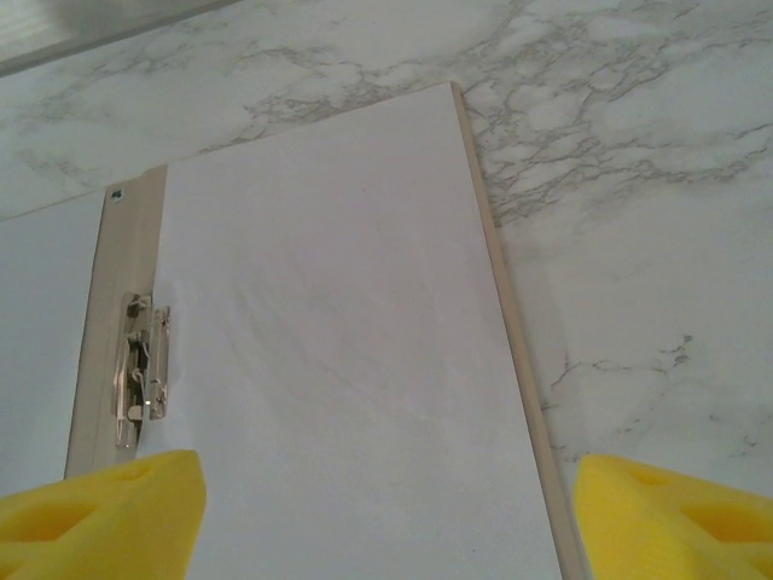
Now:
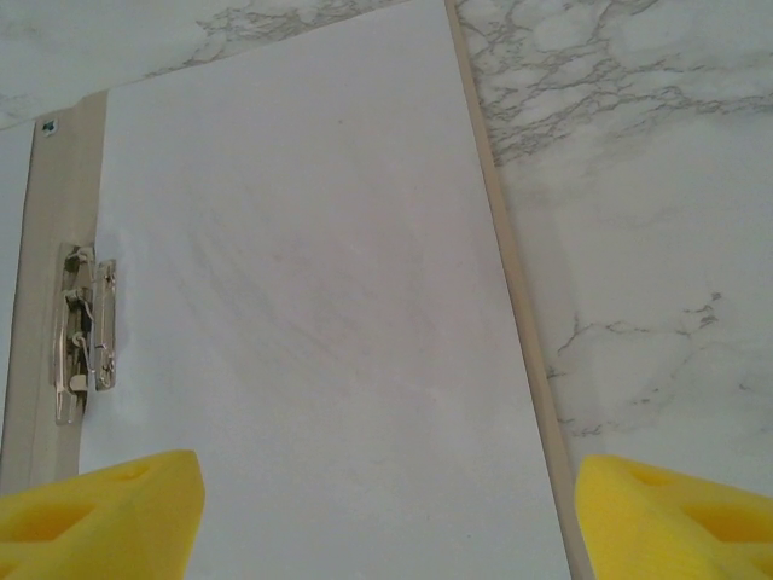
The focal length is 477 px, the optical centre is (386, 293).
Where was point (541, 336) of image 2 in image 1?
[536, 373]
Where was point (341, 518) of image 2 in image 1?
[361, 534]
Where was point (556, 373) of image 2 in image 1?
[549, 406]
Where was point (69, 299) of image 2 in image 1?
[130, 340]
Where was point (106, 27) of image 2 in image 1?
[168, 111]
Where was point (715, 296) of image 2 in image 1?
[687, 338]
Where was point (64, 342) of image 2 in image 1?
[125, 377]
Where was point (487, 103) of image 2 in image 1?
[488, 174]
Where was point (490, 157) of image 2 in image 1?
[491, 220]
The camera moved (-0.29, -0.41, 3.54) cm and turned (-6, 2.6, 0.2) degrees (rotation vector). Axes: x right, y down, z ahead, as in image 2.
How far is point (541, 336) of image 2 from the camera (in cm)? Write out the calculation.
In image 1: (536, 373)
Lens distortion: small
Corrected for the turn = (536, 373) rotated by (6, -2.6, -0.2) degrees = (511, 321)
Disparity in x = 511 − 541 = -30 px
Pixels from centre = 511 − 386 = 125 px
Depth = (focal length × move right − pixels from centre × move ahead) ÷ disparity = (477 × (-0.29) − 125 × 3.54) ÷ (-30) = (-138.33 − 442.5) ÷ (-30) = -580.83 ÷ (-30) = 19.4 cm
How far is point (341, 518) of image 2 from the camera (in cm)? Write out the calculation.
In image 1: (361, 534)
Lens distortion: small
Corrected for the turn = (361, 534) rotated by (6, -2.6, -0.2) degrees = (342, 475)
Disparity in y = 475 − 518 = -43 px
Pixels from centre = 475 − 293 = 182 px
Depth = (focal length × move down − pixels from centre × move ahead) ÷ disparity = (477 × (-0.41) − 182 × 3.54) ÷ (-43) = (-195.57 − 644.28) ÷ (-43) = -839.85 ÷ (-43) = 19.5 cm
